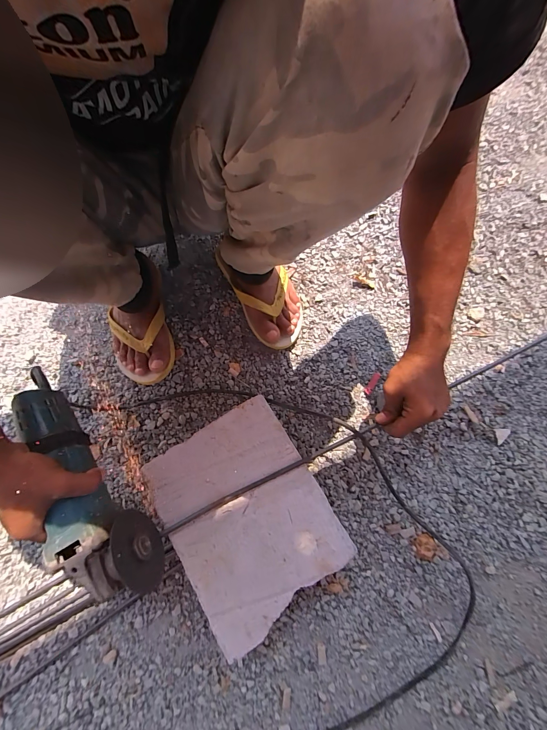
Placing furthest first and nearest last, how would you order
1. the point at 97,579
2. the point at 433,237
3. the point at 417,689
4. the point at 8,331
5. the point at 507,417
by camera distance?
the point at 8,331
the point at 507,417
the point at 417,689
the point at 433,237
the point at 97,579

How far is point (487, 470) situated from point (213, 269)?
0.581 m

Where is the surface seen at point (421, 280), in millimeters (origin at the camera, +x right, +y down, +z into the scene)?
(184, -105, 359)

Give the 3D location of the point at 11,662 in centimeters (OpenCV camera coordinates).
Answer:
(-36.2, 41.0, 39.9)

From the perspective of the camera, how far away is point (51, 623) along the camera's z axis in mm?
412

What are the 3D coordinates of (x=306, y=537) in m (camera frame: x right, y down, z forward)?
(0.042, 0.218, 0.366)

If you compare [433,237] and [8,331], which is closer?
[433,237]

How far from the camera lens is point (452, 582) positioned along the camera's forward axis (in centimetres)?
41.0

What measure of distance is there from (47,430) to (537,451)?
69.0cm

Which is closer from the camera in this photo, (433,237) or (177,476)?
(433,237)

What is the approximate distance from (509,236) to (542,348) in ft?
0.765

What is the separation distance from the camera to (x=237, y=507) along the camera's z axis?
1.244 ft

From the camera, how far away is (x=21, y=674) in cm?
39.5

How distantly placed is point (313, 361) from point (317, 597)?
0.351 meters

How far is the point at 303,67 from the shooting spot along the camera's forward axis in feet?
0.391

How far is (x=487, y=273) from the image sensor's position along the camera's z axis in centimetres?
54.8

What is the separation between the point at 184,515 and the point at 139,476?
5.31 inches

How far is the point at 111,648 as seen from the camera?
1.313ft

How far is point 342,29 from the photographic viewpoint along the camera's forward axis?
0.112 metres

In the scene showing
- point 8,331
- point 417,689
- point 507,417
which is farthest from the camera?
point 8,331

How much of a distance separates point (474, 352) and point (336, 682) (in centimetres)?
53.3

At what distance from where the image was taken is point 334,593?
40.9 cm

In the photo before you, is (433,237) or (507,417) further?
(507,417)
